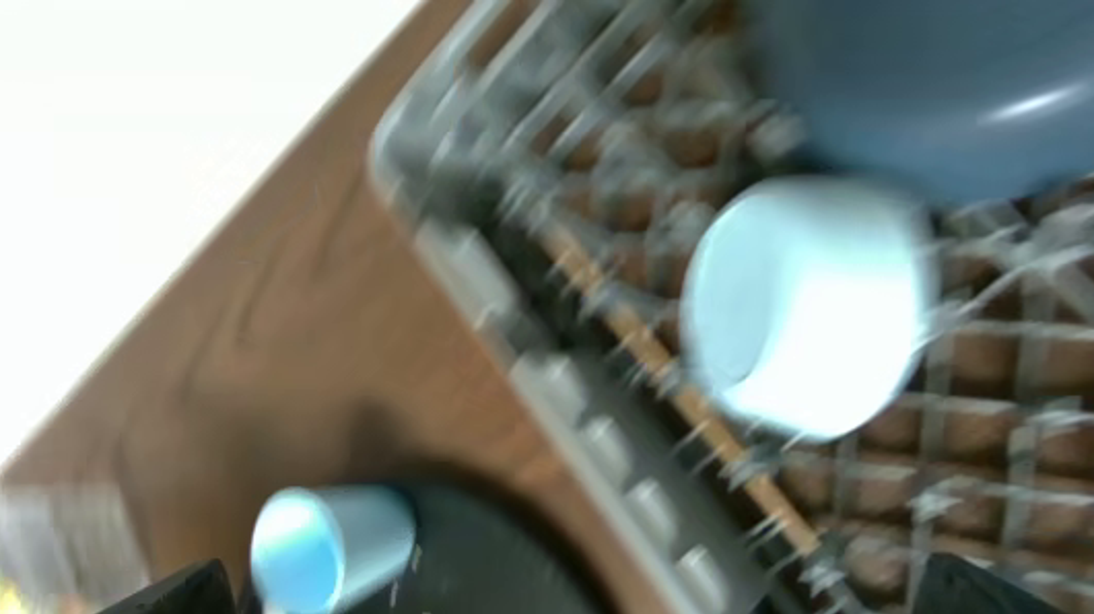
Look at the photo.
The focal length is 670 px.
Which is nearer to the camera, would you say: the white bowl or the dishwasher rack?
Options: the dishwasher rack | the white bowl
the white bowl
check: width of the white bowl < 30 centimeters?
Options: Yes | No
Yes
